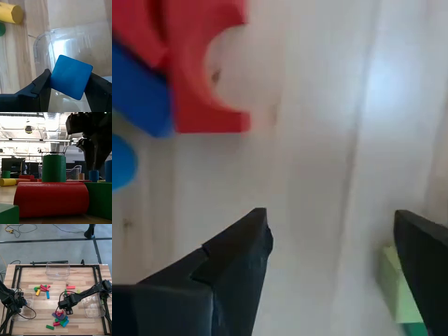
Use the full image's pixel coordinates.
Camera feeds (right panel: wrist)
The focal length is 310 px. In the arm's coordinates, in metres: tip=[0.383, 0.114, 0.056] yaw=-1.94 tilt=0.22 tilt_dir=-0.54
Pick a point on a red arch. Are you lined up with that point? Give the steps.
Red arch: at (193, 69)
Spot straight below the gripper: (321, 189)
Gap right in the picture ≈ -0.058 m
Gap up in the picture ≈ 0.058 m
Picture right, in the arm's axes = (cos(yaw), sin(yaw)) = (cos(-1.94), sin(-1.94)) = (-0.361, -0.933)
Picture up, in the arm's axes = (-sin(yaw), cos(yaw)) = (0.933, -0.361)
Move = gap right × picture right + gap up × picture up = -0.058 × (-0.361, -0.933) + 0.058 × (0.933, -0.361) = (0.075, 0.033) m
Goal = tip + move = (0.383, 0.114) + (0.075, 0.033) = (0.458, 0.147) m
Distance to move = √(0.075² + 0.033²) = 0.082 m
Lined up (within 0.02 m)? 0.082 ≥ 0.02, so no
